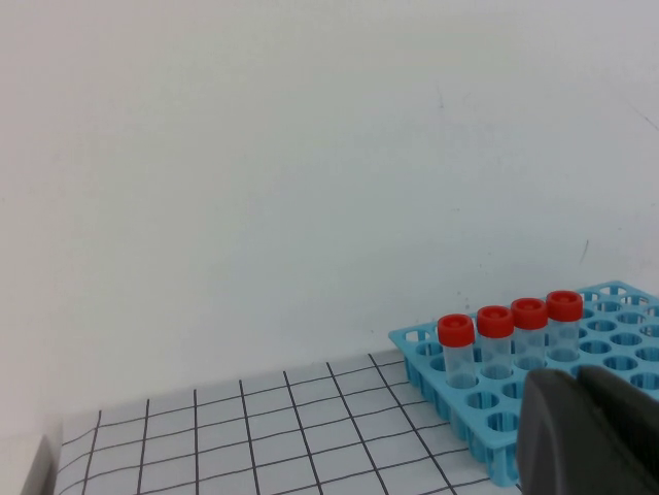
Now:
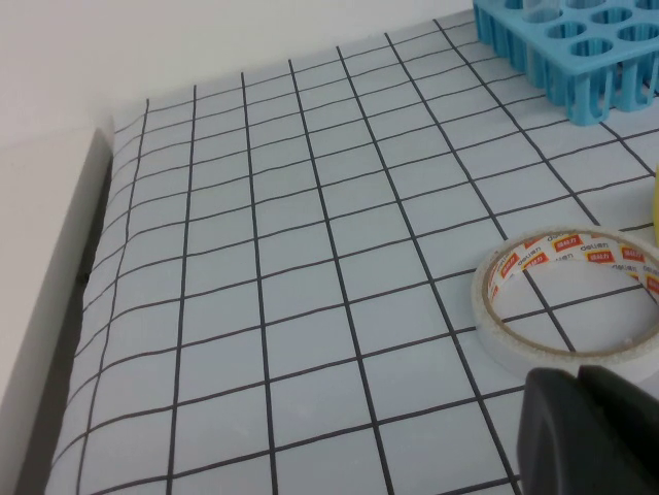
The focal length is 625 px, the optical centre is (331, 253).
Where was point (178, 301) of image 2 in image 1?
out of view
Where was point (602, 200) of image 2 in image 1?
out of view
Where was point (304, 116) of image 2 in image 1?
[252, 446]
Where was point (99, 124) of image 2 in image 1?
[47, 431]
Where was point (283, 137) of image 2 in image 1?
[231, 470]
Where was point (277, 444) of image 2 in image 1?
out of view
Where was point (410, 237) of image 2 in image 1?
out of view
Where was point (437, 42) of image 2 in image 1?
[372, 378]
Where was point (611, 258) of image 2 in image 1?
out of view
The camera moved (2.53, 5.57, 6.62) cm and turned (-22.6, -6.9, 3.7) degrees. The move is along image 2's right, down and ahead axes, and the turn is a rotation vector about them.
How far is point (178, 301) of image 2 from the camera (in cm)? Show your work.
Match in image 1: out of view, so can't triangulate
Depth by eye ≈ 36.4 cm
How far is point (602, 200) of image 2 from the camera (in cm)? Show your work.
Match in image 1: out of view, so can't triangulate
Depth by eye ≈ 35.0 cm
